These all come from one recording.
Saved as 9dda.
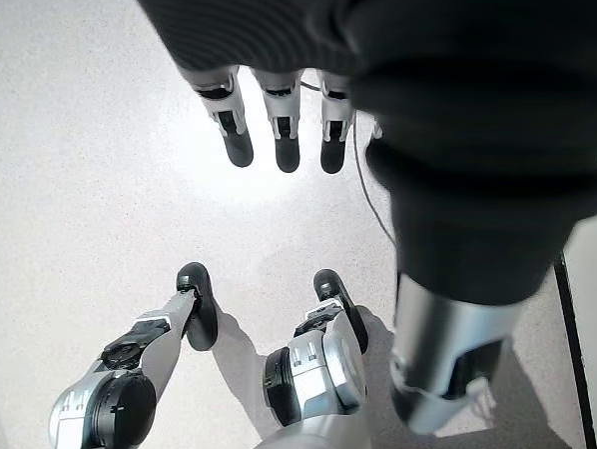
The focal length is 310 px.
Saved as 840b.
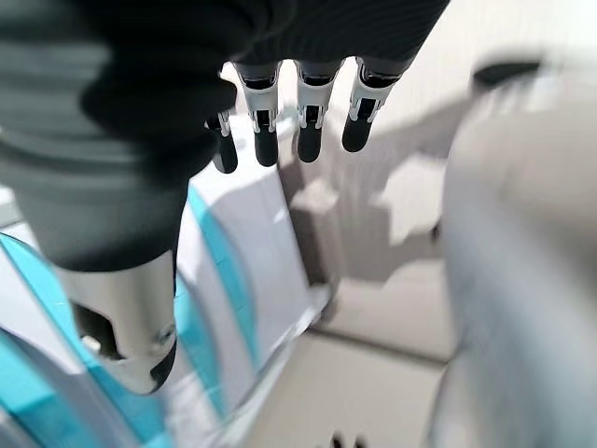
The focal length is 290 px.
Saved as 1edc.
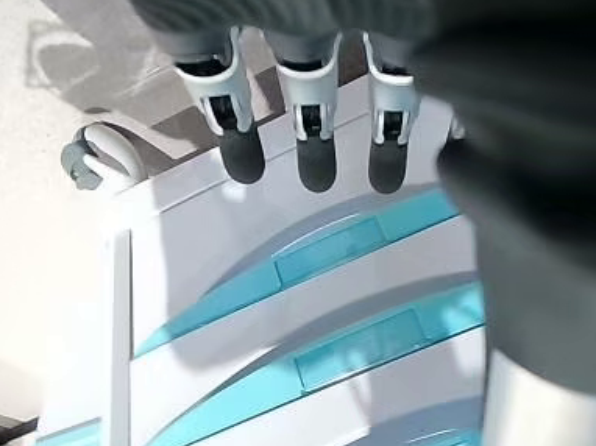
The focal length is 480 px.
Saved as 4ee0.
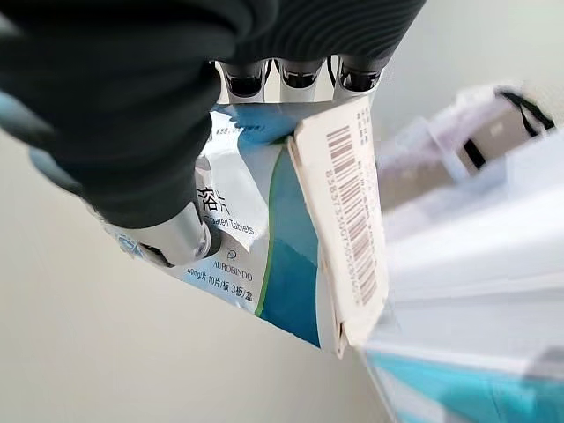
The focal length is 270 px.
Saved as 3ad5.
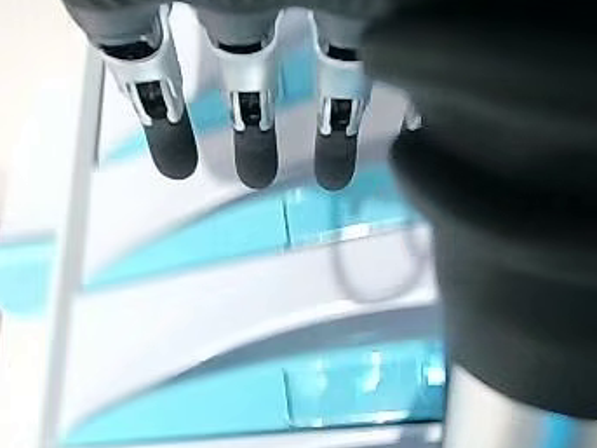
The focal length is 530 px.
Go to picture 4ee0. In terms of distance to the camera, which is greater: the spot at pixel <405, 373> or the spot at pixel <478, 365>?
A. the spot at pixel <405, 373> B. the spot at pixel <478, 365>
A
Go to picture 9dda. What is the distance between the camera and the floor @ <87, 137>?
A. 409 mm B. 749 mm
B
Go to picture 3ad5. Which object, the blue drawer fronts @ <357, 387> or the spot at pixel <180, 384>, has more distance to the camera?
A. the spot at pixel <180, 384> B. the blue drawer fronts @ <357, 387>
A
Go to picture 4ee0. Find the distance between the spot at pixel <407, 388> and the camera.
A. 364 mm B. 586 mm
A
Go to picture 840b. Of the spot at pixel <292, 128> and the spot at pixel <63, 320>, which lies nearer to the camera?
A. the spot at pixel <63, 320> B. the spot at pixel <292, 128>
A
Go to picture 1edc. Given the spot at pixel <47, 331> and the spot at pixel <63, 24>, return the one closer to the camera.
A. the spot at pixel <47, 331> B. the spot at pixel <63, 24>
B
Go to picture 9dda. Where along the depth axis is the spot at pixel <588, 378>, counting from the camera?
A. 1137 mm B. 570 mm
B
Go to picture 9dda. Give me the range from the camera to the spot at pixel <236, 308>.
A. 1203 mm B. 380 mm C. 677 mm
C
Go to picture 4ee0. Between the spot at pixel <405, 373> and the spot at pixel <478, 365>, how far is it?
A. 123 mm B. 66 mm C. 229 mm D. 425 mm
A
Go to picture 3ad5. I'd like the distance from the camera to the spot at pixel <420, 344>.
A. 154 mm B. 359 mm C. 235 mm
C
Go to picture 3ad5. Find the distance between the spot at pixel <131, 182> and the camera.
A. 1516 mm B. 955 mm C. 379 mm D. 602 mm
C
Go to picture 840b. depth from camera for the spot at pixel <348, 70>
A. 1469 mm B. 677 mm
B
